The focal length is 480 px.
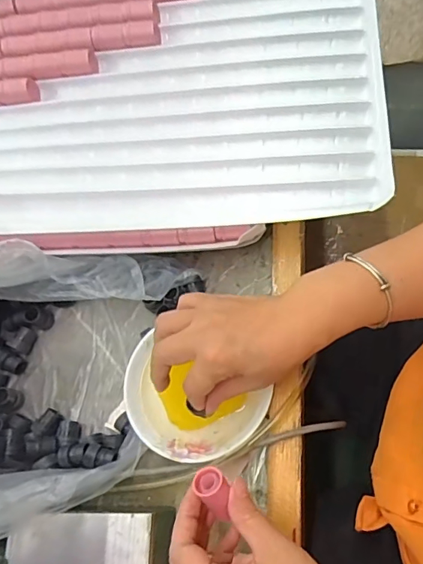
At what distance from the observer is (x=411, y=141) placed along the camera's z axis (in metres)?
0.964

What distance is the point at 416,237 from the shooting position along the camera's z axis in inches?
13.70

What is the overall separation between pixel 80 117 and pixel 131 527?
394 millimetres

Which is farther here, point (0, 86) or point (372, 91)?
point (0, 86)

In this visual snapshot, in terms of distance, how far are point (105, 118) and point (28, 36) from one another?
143mm

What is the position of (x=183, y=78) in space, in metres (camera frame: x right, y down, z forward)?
(-0.023, -0.205, 0.525)

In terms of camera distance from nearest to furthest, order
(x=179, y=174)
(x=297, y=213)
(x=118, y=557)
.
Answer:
(x=118, y=557)
(x=297, y=213)
(x=179, y=174)

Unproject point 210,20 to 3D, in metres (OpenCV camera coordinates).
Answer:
(0.005, -0.274, 0.546)

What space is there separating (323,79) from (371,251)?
0.214 m

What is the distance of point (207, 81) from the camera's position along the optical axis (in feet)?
1.694

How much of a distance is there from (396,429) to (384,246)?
0.181 metres

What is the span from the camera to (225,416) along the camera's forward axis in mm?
419

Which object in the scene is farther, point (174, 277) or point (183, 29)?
point (183, 29)

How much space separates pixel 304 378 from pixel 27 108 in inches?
15.68

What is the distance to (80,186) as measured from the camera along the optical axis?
485mm

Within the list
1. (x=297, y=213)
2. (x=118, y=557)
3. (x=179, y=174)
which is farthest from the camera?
(x=179, y=174)

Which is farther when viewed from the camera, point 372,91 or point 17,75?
point 17,75

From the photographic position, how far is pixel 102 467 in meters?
0.409

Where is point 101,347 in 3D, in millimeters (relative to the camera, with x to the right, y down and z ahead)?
(-106, 69, 498)

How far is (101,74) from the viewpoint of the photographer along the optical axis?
55.0 centimetres

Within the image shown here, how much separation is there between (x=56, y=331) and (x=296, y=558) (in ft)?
1.102

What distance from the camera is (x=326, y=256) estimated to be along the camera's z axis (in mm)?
847

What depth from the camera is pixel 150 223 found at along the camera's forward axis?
1.476ft
